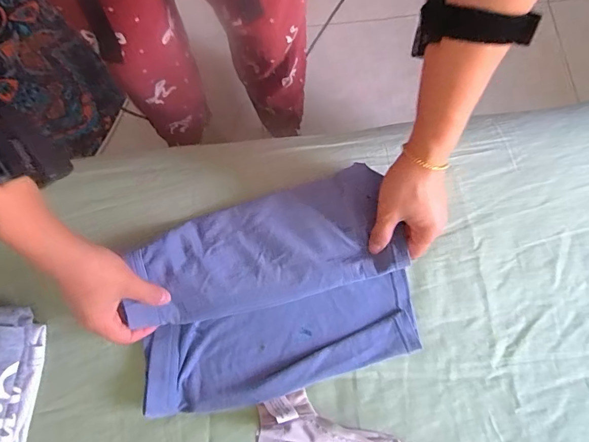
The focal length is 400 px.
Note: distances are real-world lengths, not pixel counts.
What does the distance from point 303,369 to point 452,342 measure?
0.155 metres

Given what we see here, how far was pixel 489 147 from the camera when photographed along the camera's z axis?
1.517 ft

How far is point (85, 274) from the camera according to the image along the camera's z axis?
33.4cm

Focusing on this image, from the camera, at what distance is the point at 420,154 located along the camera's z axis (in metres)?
0.338

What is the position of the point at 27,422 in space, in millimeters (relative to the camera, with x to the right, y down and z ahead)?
(-262, 198, 391)

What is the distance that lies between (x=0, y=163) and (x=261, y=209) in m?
0.226

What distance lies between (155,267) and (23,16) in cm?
103.0

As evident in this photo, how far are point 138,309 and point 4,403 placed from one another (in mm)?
142

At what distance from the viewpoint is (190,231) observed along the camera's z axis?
0.419 metres

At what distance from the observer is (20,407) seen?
0.386 meters

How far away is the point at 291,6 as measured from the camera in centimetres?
55.9

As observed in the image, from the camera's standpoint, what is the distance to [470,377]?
0.399 m

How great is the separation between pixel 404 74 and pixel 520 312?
30.34 inches

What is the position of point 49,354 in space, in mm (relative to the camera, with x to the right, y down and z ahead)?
(-255, 138, 413)

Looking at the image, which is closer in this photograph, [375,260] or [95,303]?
[95,303]

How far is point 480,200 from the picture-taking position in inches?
17.28

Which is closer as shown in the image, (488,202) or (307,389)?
(307,389)

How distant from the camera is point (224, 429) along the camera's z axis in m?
0.390

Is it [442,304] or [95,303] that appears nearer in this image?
[95,303]

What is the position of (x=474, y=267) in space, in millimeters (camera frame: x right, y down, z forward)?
(190, 49, 420)

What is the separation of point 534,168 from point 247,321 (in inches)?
14.01
